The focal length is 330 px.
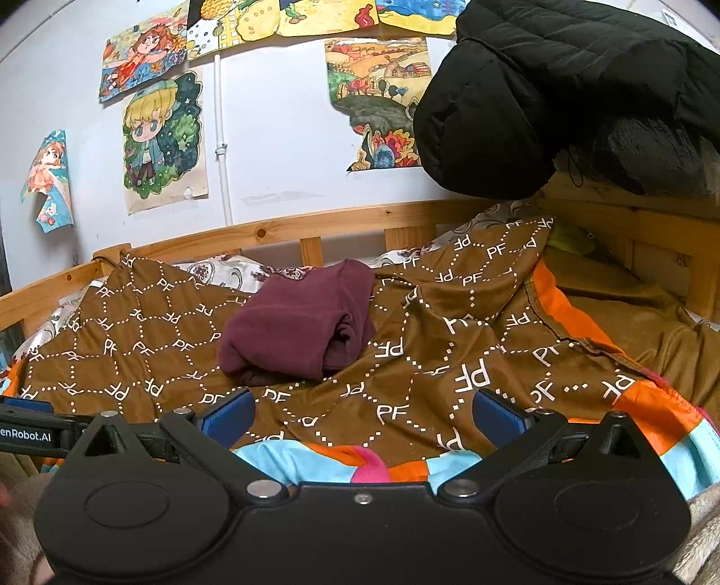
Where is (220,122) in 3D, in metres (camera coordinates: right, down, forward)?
(-0.357, -0.464, 0.682)

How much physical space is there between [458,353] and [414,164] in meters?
0.571

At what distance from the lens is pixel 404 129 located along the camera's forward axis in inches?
28.47

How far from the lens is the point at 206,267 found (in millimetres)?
666

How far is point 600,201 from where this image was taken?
470 millimetres

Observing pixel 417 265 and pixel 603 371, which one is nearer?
pixel 603 371

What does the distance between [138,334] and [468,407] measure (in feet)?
1.584

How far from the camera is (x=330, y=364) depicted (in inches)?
15.26

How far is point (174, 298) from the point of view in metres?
0.552

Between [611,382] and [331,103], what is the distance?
2.566 feet

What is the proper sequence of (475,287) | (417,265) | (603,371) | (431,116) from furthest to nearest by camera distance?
(417,265) → (431,116) → (475,287) → (603,371)

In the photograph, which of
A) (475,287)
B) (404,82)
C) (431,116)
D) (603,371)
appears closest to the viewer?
(603,371)

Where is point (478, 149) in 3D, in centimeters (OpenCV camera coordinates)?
(17.4, -24.5, 44.9)

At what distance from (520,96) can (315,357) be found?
465 millimetres

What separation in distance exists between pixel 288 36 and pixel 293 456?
89.0cm

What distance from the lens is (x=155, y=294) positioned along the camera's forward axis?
53.0cm

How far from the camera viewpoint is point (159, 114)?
0.650m

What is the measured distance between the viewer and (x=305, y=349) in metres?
0.384

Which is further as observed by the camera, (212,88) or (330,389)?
(212,88)

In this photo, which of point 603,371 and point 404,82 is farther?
point 404,82

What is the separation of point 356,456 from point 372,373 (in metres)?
0.153

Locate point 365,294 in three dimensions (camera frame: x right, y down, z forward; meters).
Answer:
(0.001, -0.022, 0.475)

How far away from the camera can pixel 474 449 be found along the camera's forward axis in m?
0.244
